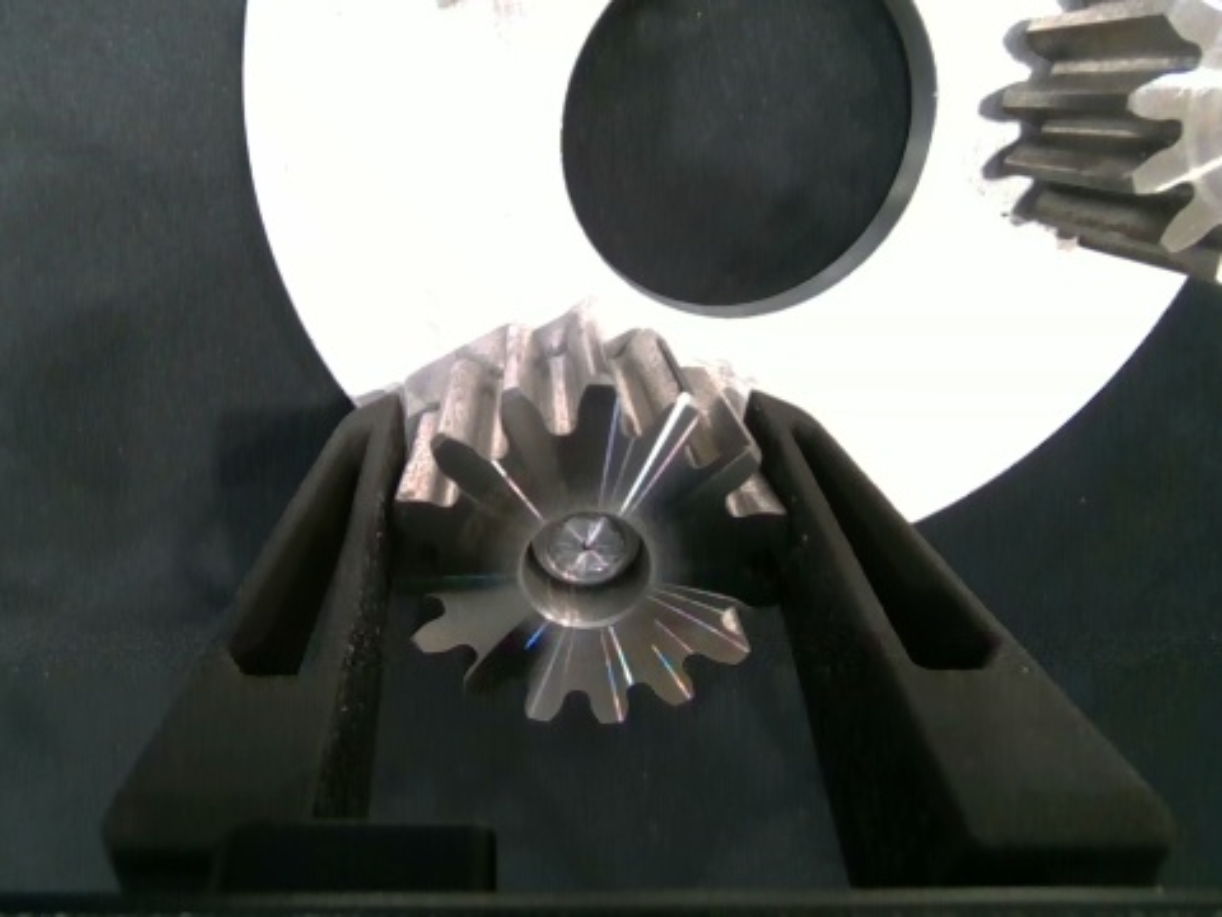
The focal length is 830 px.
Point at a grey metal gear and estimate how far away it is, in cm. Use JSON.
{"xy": [581, 500], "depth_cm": 9.9}
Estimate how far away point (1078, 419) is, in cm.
13.4
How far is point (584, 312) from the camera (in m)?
0.121
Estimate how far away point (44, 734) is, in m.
0.167
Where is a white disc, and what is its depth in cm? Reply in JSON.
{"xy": [945, 355], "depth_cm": 12.4}
